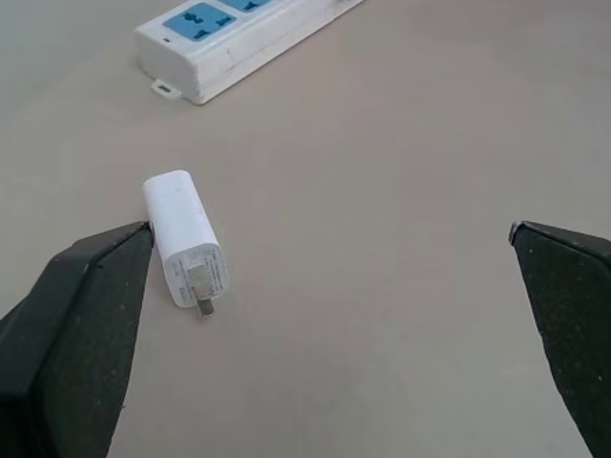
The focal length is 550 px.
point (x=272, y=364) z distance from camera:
211 millimetres
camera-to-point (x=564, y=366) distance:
88 millimetres
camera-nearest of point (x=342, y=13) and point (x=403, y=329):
point (x=403, y=329)
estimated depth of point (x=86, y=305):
70 millimetres
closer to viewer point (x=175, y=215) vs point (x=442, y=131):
point (x=175, y=215)
